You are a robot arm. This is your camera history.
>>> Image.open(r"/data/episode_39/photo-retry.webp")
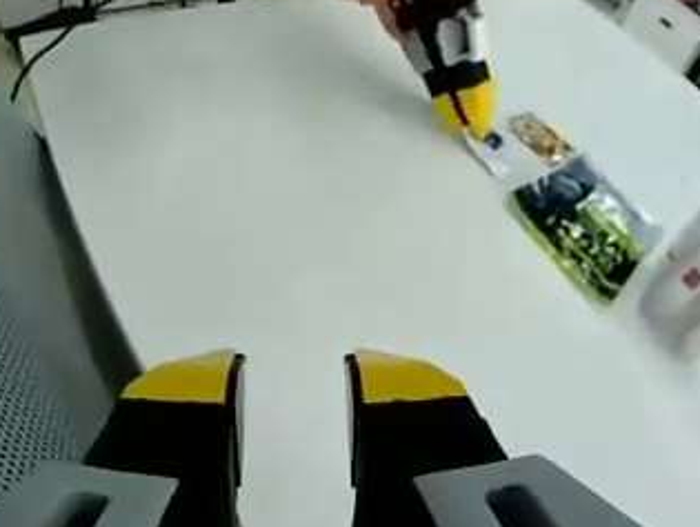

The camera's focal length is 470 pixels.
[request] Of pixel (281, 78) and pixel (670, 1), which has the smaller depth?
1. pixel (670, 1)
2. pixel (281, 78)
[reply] 2
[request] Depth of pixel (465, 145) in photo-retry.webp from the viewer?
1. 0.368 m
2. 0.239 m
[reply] 1
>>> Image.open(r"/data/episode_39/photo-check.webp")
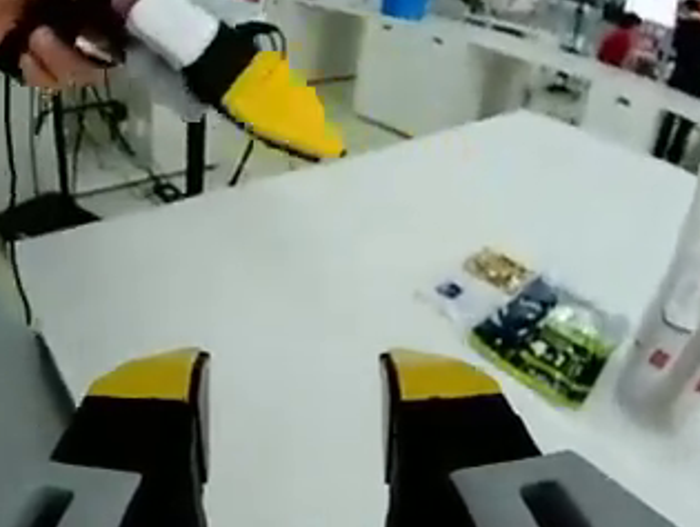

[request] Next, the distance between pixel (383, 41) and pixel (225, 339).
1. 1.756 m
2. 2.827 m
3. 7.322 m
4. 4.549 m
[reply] 2
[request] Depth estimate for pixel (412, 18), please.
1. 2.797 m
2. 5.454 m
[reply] 1
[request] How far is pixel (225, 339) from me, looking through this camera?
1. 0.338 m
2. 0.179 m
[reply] 1
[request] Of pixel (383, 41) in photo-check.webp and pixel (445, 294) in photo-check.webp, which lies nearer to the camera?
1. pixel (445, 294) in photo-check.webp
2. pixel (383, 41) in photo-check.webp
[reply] 1
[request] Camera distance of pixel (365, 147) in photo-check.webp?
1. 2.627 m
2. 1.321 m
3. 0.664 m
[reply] 1
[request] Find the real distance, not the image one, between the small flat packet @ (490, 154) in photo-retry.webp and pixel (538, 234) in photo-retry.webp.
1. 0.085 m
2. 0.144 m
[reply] 1
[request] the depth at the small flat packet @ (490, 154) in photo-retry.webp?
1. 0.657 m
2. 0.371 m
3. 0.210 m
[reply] 2
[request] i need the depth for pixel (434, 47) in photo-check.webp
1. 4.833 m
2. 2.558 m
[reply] 2
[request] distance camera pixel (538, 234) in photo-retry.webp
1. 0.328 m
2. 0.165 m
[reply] 1
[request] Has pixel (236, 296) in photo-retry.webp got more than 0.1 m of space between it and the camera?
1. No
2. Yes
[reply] 2
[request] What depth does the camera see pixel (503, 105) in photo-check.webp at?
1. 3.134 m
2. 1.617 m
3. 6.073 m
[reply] 1
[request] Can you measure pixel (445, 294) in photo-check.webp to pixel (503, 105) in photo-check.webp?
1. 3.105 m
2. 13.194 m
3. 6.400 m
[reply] 1
